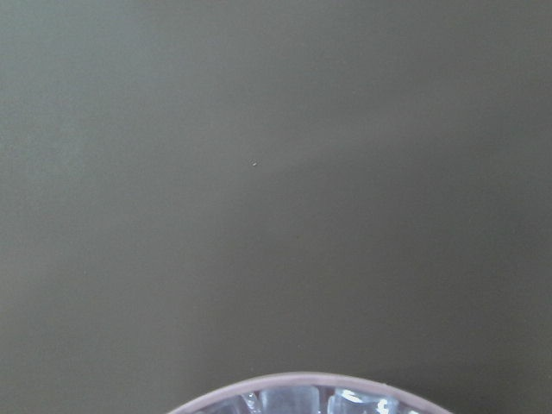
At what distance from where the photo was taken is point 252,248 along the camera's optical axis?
24.2cm

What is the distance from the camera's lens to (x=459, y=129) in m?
0.243

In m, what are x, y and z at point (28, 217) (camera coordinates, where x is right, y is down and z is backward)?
(-0.155, 0.005, -0.250)

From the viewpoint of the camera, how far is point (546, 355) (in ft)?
0.750

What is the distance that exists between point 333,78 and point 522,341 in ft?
0.627

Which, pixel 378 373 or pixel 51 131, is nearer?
pixel 378 373

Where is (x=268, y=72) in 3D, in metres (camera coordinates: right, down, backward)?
(-0.005, -0.086, -0.251)

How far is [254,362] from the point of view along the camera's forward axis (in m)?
0.236

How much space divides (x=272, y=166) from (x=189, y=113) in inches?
2.47

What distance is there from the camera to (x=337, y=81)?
0.249m

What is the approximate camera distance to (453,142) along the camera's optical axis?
0.795 feet

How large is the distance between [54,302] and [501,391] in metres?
0.268

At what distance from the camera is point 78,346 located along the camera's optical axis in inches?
9.49

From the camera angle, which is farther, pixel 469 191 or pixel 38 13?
pixel 38 13

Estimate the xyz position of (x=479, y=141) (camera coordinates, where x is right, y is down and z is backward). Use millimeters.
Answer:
(122, -41, -242)

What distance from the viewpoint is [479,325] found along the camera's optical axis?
23.2 centimetres

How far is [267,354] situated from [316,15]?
0.692ft

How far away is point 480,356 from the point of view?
23.0 cm

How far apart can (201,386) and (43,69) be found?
0.223m

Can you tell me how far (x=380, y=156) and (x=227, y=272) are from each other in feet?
0.382
